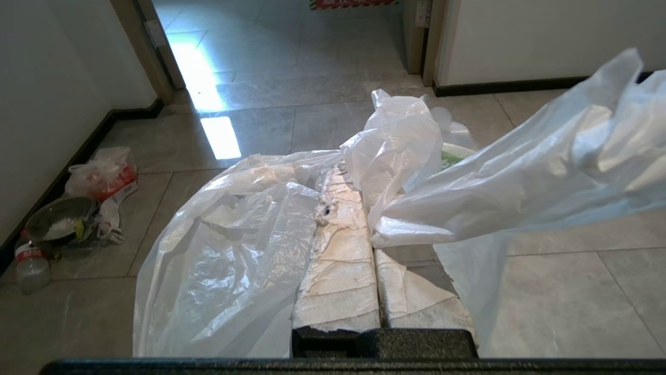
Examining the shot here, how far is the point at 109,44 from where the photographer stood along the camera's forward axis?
4.054ft

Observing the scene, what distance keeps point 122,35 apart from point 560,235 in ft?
5.214

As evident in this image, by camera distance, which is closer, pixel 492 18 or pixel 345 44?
pixel 492 18

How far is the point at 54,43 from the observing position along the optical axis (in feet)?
3.733

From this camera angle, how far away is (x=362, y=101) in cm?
140.3

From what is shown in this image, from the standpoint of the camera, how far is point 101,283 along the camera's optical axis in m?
0.874

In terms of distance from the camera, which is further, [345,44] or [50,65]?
[345,44]

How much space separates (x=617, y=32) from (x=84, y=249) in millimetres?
1936

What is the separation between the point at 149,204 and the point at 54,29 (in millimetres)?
701

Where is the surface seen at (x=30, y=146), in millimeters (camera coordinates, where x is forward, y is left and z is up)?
(1032, 931, 132)

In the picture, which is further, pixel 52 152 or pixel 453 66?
pixel 453 66

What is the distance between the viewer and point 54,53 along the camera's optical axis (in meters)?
1.136

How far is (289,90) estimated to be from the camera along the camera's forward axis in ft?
4.947

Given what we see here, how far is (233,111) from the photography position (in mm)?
1418

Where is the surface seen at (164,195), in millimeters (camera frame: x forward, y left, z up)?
(1087, 545, -20)

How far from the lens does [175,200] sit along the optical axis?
42.02 inches

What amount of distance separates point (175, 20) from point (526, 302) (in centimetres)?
260.1

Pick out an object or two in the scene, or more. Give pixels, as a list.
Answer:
- trash bag (229,249)
